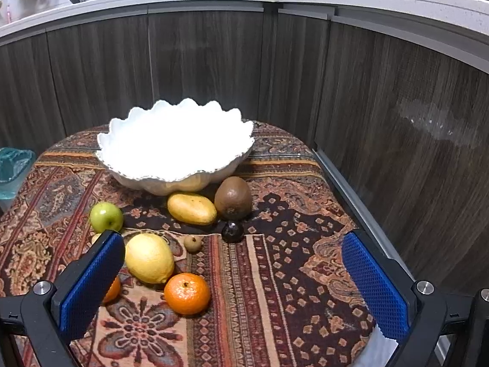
Prompt: With col = int(2 * x / width), which index would the green apple get, column 1 or column 0?
[A] column 1
[B] column 0
Response: B

Prompt: Splitting the picture with one vertical line so the mango and the green apple land on different sides, which side gets the mango: right or left?
[A] left
[B] right
Response: B

Prompt: Poking the lemon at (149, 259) so it moves away from the image's vertical centre line: right or left side?
[A] right
[B] left
Response: A

